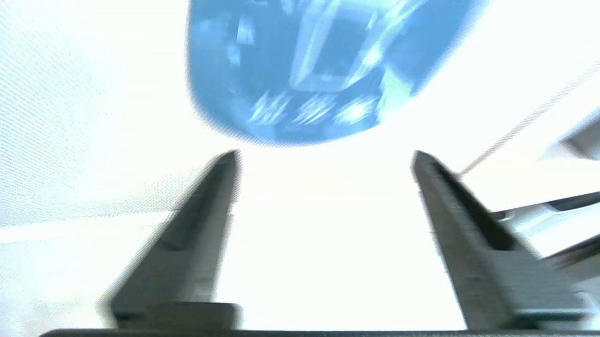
**What distance separates pixel (x=460, y=54) from the camera?
(a) 14.3 centimeters
(b) 23.0 centimeters
(c) 5.5 centimeters
(d) 8.9 centimeters**
(a)

**Give me the range from the camera to pixel (x=329, y=142).
(a) 17.3 centimeters
(b) 8.2 centimeters**
(a)

**Pixel (x=475, y=122): how much farther than pixel (x=525, y=73)?
(a) 2.0 centimeters
(b) 3.2 centimeters**
(b)

**Can you measure pixel (x=475, y=122) to pixel (x=394, y=29)?
(a) 11.8 centimeters
(b) 3.1 centimeters
(c) 23.2 centimeters
(d) 6.0 centimeters**
(a)

**Say the depth of pixel (x=394, y=29).
(a) 21.8 centimeters
(b) 6.7 centimeters
(c) 39.3 centimeters
(d) 12.1 centimeters**
(d)

**Depth of pixel (x=312, y=169) from the viewer?
(a) 19.0 centimeters
(b) 28.9 centimeters**
(a)

**Could you estimate how far pixel (x=393, y=117) is from the camera?
(a) 17.1 centimeters
(b) 35.2 centimeters**
(a)

